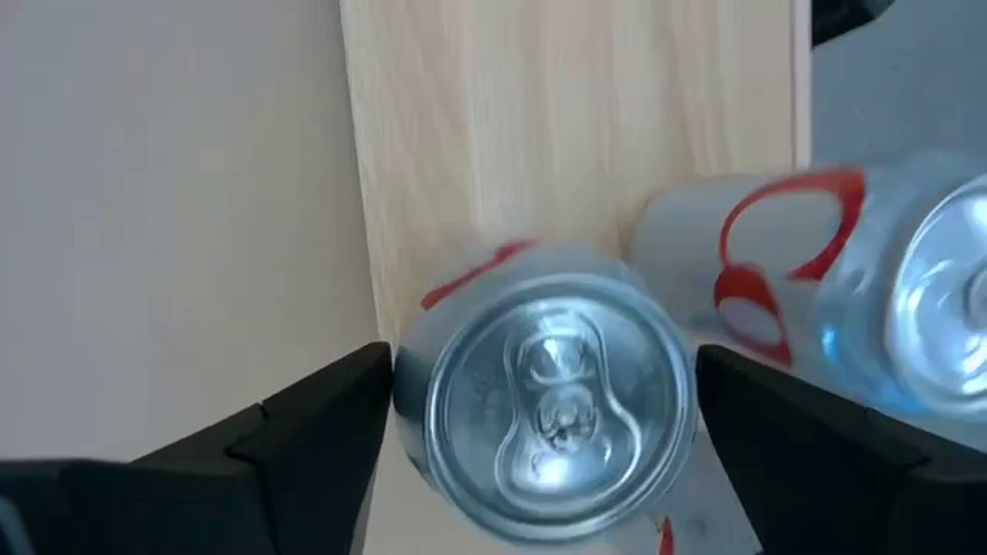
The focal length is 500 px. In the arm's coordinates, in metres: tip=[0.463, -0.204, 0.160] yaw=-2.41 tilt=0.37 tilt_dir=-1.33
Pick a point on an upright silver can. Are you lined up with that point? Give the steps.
Upright silver can: pixel (543, 387)
Spot straight below the gripper: (548, 364)
Gap right in the picture ≈ -0.007 m
Gap up in the picture ≈ 0.000 m
Picture right, in the arm's axes = (cos(yaw), sin(yaw)) = (cos(-2.41), sin(-2.41)) = (-0.744, -0.668)
Picture up, in the arm's axes = (-sin(yaw), cos(yaw)) = (0.668, -0.744)
Move = gap right × picture right + gap up × picture up = -0.007 × (-0.744, -0.668) + 0.000 × (0.668, -0.744) = (0.005, 0.005) m
New position = tip + move = (0.463, -0.204) + (0.005, 0.005) = (0.468, -0.199) m
Length of the move = √(0.005² + 0.005²) = 0.007 m
Lined up (within 0.02 m)? 0.007 < 0.02, so yes
